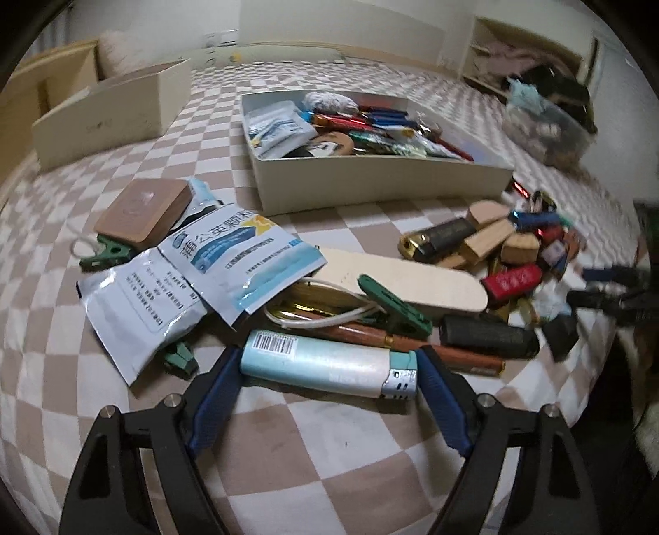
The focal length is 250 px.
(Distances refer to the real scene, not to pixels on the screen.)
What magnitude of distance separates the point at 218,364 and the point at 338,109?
385mm

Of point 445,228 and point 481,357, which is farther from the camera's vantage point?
point 445,228

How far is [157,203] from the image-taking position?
147 mm

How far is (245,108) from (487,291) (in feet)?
1.286

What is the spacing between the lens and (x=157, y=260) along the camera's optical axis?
0.414 feet

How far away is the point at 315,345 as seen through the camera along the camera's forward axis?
11.0 centimetres

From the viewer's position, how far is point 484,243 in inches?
6.77

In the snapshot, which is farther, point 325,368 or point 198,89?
point 198,89

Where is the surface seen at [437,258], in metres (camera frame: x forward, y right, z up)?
(0.165, 0.077, 0.017)

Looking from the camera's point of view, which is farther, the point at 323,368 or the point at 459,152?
the point at 459,152

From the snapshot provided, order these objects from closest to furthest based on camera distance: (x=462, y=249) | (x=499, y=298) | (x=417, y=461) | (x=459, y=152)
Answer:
(x=417, y=461)
(x=499, y=298)
(x=462, y=249)
(x=459, y=152)

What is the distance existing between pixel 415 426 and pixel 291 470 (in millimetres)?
60

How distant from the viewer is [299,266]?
132 millimetres

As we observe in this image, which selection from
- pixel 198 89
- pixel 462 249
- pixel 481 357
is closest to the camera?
pixel 481 357

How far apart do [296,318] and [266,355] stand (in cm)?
2.4

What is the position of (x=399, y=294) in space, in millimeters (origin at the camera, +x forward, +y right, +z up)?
(136, 40, -7)

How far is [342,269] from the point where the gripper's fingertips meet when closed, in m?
0.045

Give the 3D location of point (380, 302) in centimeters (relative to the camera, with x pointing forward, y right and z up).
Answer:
(12.2, 2.6, -1.0)

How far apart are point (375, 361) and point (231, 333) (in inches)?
2.86

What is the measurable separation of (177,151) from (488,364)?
1.264ft

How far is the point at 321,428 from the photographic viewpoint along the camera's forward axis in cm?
9.7

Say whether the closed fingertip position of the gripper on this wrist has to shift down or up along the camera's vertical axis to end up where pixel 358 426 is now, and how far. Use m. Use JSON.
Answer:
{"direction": "down", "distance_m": 0.029}

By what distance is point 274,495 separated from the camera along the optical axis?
7.3 centimetres

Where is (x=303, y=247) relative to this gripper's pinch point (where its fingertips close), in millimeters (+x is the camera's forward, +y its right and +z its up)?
(10, -13, 54)

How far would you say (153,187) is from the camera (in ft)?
0.515

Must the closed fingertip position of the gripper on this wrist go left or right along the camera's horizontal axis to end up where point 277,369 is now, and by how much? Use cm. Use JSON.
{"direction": "left", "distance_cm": 2.1}

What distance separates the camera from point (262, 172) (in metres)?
0.158
